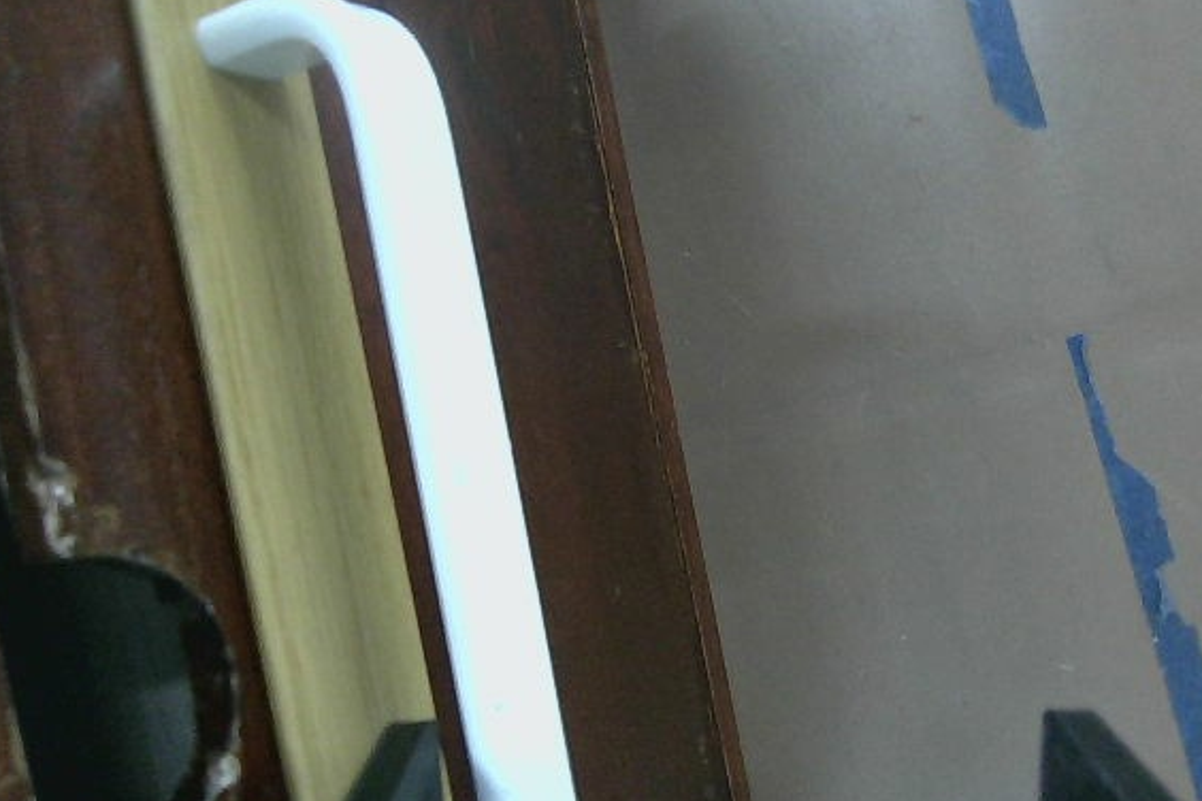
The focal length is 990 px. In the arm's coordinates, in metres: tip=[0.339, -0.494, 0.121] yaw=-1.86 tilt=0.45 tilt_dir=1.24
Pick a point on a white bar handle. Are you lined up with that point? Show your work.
White bar handle: pixel (275, 33)
Where the gripper would land: (901, 564)
Offset right in the image ≈ -0.049 m
Offset up in the image ≈ 0.109 m
Image right, in the arm's axes = (cos(yaw), sin(yaw)) = (cos(-1.86), sin(-1.86)) = (-0.285, -0.958)
Image up, in the arm's axes = (-sin(yaw), cos(yaw)) = (0.958, -0.285)
Move = offset right · image right + offset up · image up = -0.049 · (-0.285, -0.958) + 0.109 · (0.958, -0.285) = (0.118, 0.016) m
Target = tip + move = (0.339, -0.494) + (0.118, 0.016) = (0.457, -0.478) m
Distance to move = √(0.118² + 0.016²) = 0.119 m
Lined up (within 0.02 m)? 0.119 ≥ 0.02, so no
